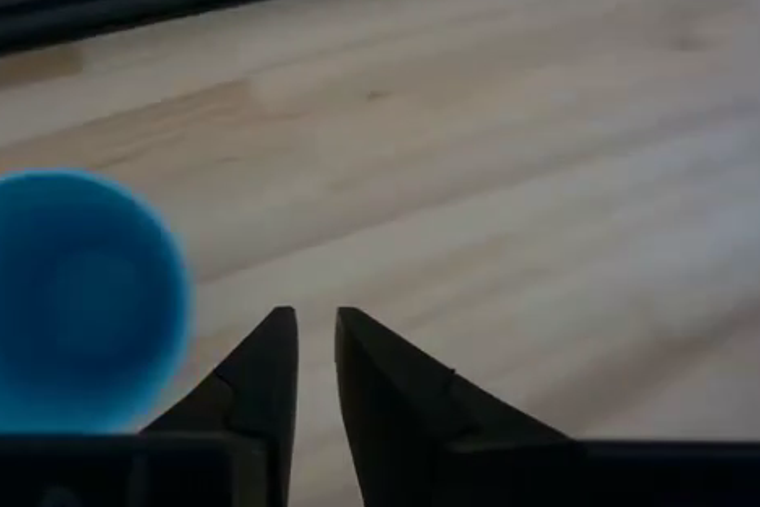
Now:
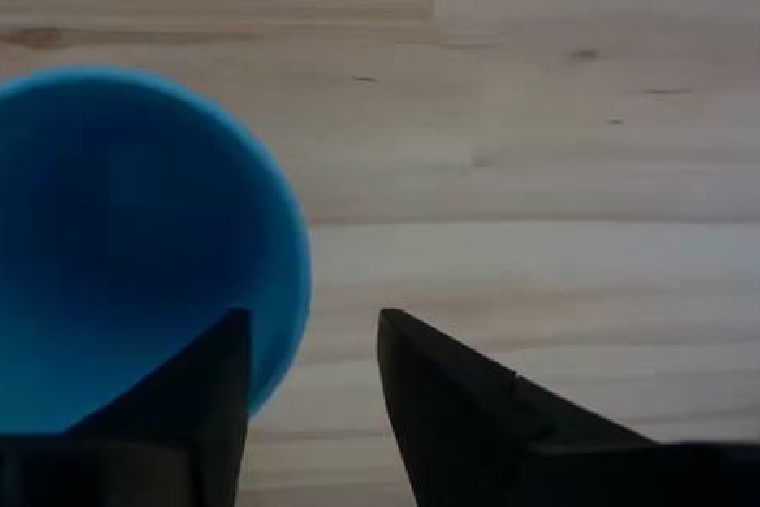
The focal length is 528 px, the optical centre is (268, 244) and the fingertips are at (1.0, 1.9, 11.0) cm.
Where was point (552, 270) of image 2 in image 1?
[416, 252]
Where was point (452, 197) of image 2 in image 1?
[319, 220]
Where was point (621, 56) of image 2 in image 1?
[399, 89]
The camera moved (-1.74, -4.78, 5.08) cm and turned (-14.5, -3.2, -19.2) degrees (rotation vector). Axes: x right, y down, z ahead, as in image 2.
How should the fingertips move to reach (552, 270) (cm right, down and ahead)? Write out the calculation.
In image 1: (416, 252)
Lens distortion: small
Corrected for the turn = (416, 252) rotated by (14.5, 3.2, 19.2) degrees = (462, 173)
Disparity in y = 173 − 270 = -97 px
Pixels from centre = 173 − 244 = -71 px
Depth = (focal length × move down − pixels from centre × move ahead) ÷ disparity = (528 × (-4.78) − (-71) × 5.08) ÷ (-97) = (-2523.84 − (-360.68)) ÷ (-97) = -2163.16 ÷ (-97) = 22.3 cm
Right of the camera = (x − centre x) × depth ÷ focal length = (552 − 268) × 22.3 ÷ 528 = 12.0 cm
Down from the camera = (y − centre y) × depth ÷ focal length = (270 − 244) × 22.3 ÷ 528 = 1.1 cm
From the fingertips = (right, down, depth) − fingertips = (12.0, 1.1, 22.3) − (1.0, 1.9, 11.0) = (11.0, -0.8, 11.3) cm
Between the fingers? no
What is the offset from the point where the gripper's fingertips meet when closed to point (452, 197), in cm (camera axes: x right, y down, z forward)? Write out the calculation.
In image 1: (319, 220)
Lens distortion: small
Corrected for the turn = (319, 220) rotated by (14.5, 3.2, 19.2) degrees = (380, 108)
Disparity in y = 108 − 197 = -89 px
Pixels from centre = 108 − 244 = -136 px
Depth = (focal length × move down − pixels from centre × move ahead) ÷ disparity = (528 × (-4.78) − (-136) × 5.08) ÷ (-89) = (-2523.84 − (-690.88)) ÷ (-89) = -1832.96 ÷ (-89) = 20.6 cm
Right of the camera = (x − centre x) × depth ÷ focal length = (452 − 268) × 20.6 ÷ 528 = 7.2 cm
Down from the camera = (y − centre y) × depth ÷ focal length = (197 − 244) × 20.6 ÷ 528 = -1.8 cm
From the fingertips = (right, down, depth) − fingertips = (7.2, -1.8, 20.6) − (1.0, 1.9, 11.0) = (6.2, -3.7, 9.6) cm
Between the fingers? no
